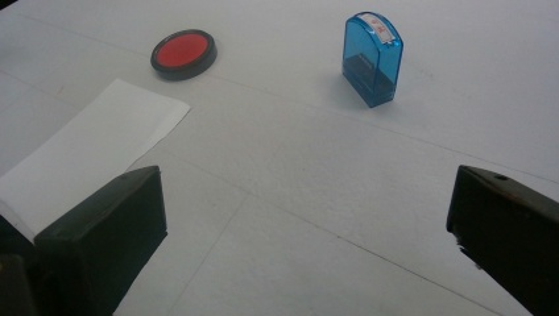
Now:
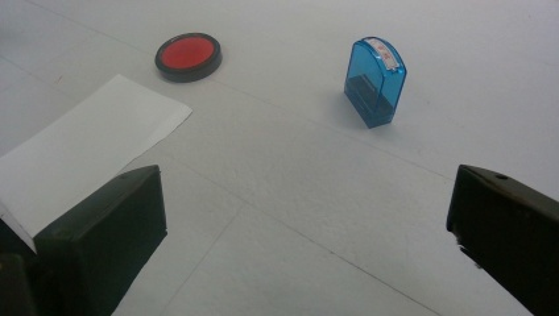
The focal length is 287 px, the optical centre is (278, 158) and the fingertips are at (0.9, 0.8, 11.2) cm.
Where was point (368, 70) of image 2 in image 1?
[364, 47]
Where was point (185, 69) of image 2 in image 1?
[180, 66]
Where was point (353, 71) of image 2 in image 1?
[349, 51]
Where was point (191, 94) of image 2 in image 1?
[189, 91]
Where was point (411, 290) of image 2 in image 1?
[423, 269]
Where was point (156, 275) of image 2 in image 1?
[164, 272]
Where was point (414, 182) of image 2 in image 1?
[421, 158]
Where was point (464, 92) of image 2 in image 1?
[468, 61]
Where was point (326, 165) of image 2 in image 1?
[328, 149]
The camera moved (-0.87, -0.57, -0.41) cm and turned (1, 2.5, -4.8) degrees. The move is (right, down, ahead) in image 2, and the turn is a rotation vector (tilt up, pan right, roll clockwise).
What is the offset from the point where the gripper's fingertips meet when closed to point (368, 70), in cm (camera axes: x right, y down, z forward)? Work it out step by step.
Match in image 1: (364, 47)
Lens distortion: small
Corrected for the turn = (364, 47) rotated by (-1, -2.5, 4.8) degrees = (359, 61)
Shift in x = 359 - 368 = -9 px, too small to triangulate
Depth ≈ 21.4 cm
Right of the camera = (x - centre x) × depth / focal length = (368 - 278) × 21.4 / 287 = 6.7 cm
Down from the camera = (y - centre y) × depth / focal length = (70 - 158) × 21.4 / 287 = -6.6 cm
Offset = (right, down, depth) - fingertips = (6.7, -6.6, 21.4) - (0.9, 0.8, 11.2) = (5.8, -7.4, 10.2) cm
Between the fingers? no
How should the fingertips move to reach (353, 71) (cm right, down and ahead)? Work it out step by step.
Match in image 1: (349, 51)
Lens distortion: small
Corrected for the turn = (349, 51) rotated by (-1, -2.5, 4.8) degrees = (344, 63)
Shift in x = 344 - 353 = -9 px, too small to triangulate
Depth ≈ 23.6 cm
Right of the camera = (x - centre x) × depth / focal length = (353 - 278) × 23.6 / 287 = 6.2 cm
Down from the camera = (y - centre y) × depth / focal length = (71 - 158) × 23.6 / 287 = -7.2 cm
Offset = (right, down, depth) - fingertips = (6.2, -7.2, 23.6) - (0.9, 0.8, 11.2) = (5.3, -8.0, 12.4) cm
Between the fingers? no
